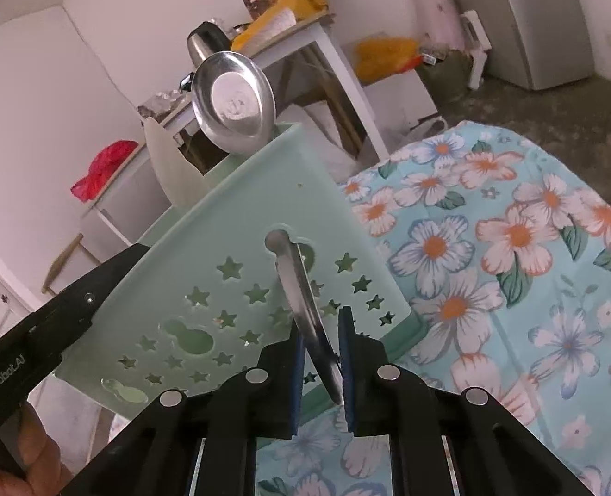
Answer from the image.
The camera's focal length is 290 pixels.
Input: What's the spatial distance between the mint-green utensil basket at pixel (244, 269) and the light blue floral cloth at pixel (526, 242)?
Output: Roughly 17.4 centimetres
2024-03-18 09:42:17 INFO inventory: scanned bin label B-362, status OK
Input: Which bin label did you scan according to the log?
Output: B-362
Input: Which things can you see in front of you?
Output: I see a pale green basket, metal utensils, a floral cloth, a white-legged table, a red plastic bag and some yellow items.
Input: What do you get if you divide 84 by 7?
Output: 12
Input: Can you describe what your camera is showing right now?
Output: My black gripper is at a pale green utensil basket with star-shaped holes, which stands on a light blue floral cloth in a cluttered room.
